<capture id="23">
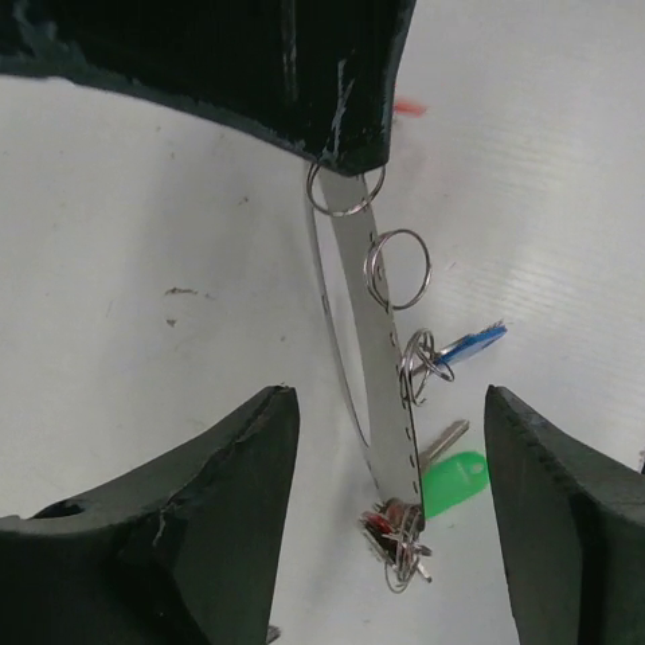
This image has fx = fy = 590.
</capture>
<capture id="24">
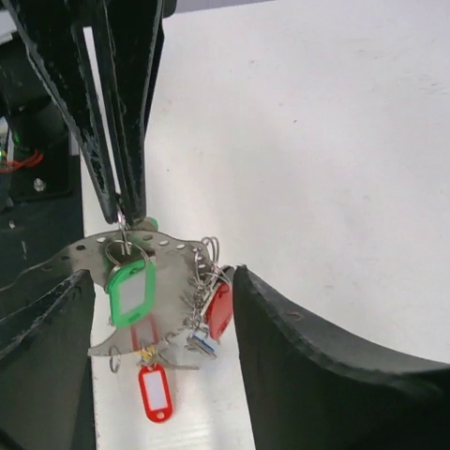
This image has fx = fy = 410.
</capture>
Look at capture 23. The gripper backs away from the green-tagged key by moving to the left.
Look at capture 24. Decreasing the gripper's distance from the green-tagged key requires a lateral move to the left.
